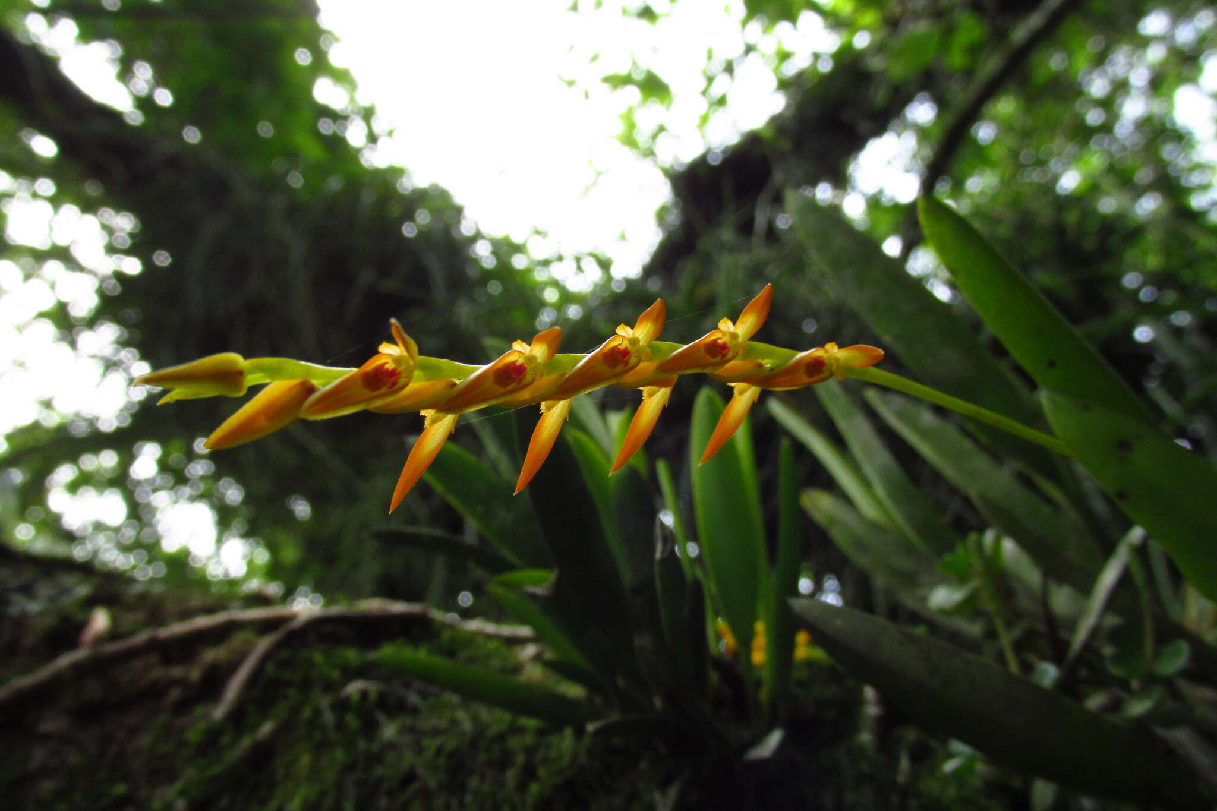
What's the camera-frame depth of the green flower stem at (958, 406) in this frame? 9.0cm
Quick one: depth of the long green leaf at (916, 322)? 17.0cm
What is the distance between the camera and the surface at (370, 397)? 6.2cm
